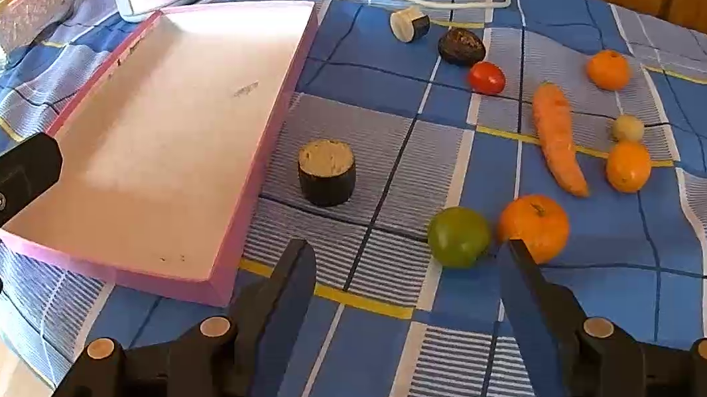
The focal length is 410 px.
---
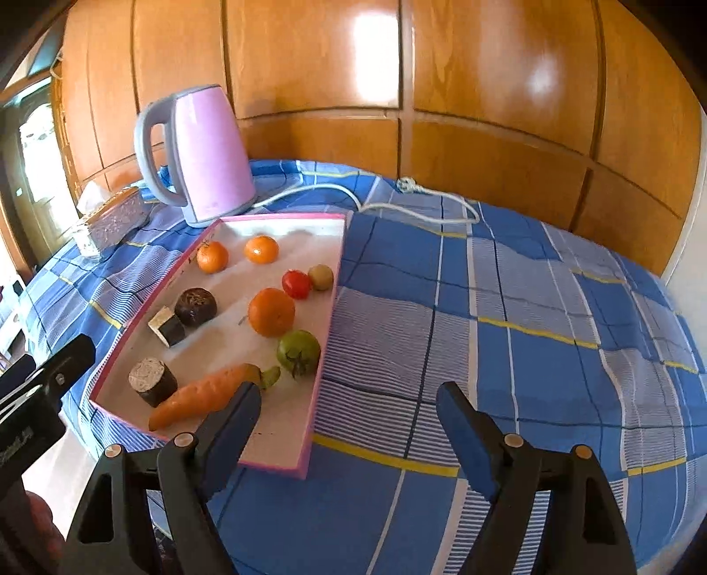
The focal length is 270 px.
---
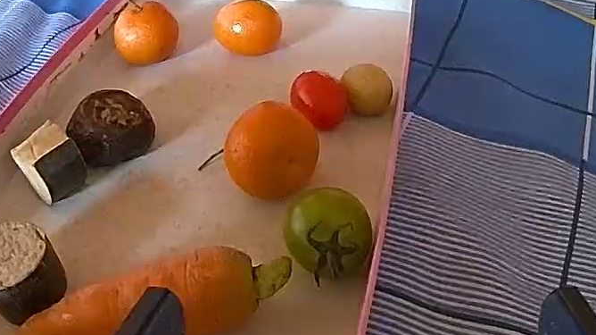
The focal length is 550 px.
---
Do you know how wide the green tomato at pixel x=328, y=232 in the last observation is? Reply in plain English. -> I'd estimate 3.2 cm.
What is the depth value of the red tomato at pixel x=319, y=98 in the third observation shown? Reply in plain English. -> Somewhere near 25.8 cm.
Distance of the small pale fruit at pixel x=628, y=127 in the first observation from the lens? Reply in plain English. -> About 28.5 cm from the camera.
